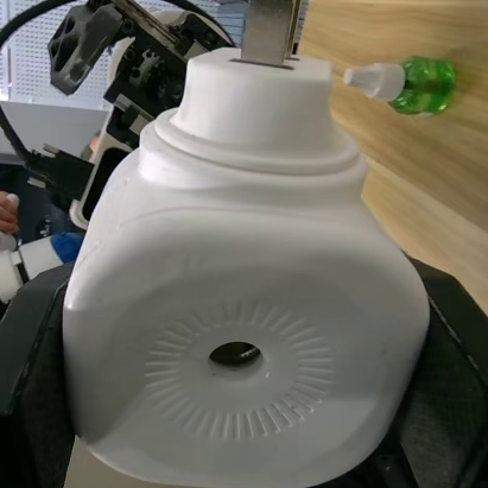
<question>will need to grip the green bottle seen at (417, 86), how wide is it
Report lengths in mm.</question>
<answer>It measures about 37 millimeters.</answer>
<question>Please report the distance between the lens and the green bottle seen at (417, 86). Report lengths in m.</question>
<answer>Maybe 0.352 meters.</answer>
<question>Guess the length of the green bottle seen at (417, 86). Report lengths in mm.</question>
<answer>Roughly 74 millimeters.</answer>
